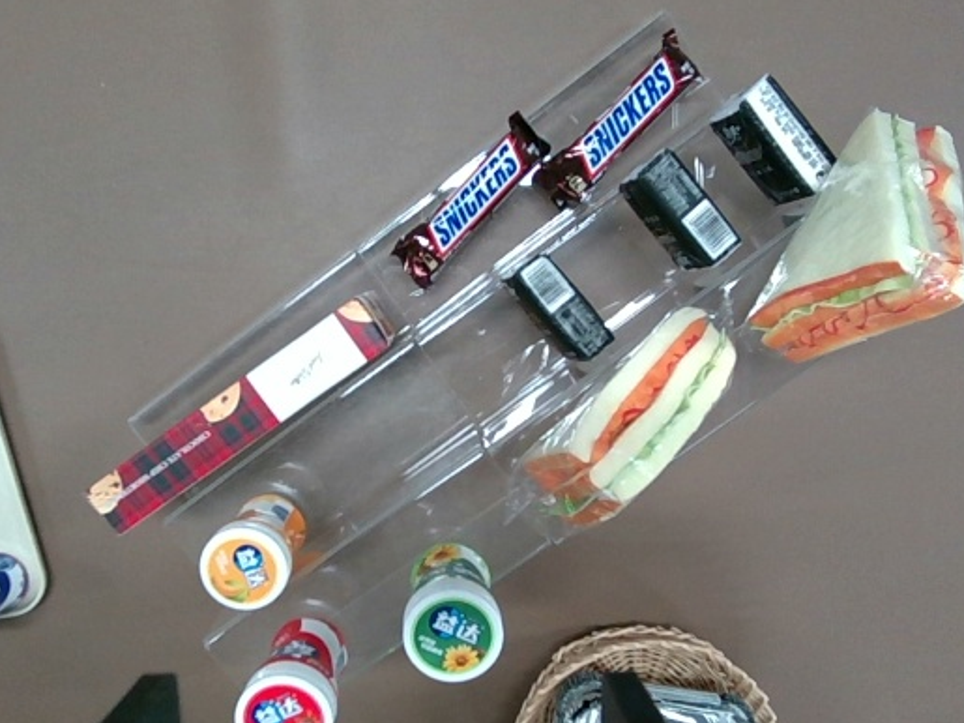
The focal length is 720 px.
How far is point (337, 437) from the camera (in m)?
0.602
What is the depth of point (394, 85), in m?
0.558
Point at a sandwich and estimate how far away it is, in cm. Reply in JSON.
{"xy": [876, 261], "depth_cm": 33.9}
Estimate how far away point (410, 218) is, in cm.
57.2
